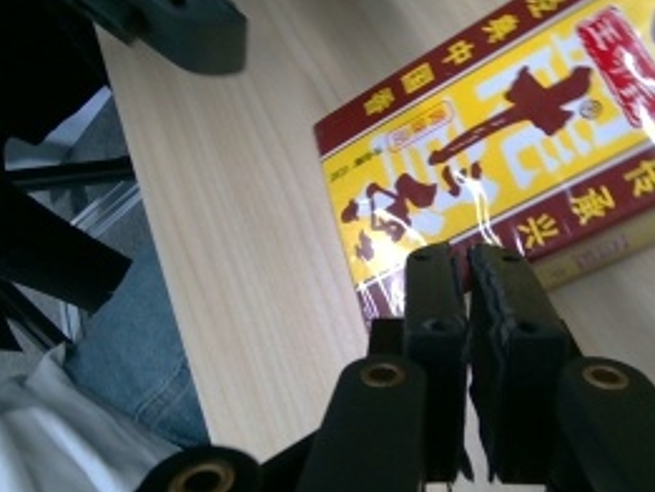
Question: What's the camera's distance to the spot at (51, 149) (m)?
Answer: I'd say 1.458 meters.

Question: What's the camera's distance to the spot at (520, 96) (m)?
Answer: I'd say 0.111 meters.

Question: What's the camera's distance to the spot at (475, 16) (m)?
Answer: I'd say 0.154 meters.

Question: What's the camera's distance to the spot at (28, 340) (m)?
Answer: I'd say 1.361 meters.

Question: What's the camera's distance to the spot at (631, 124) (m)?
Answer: I'd say 0.096 meters.

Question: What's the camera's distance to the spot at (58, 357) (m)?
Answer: I'd say 0.374 meters.

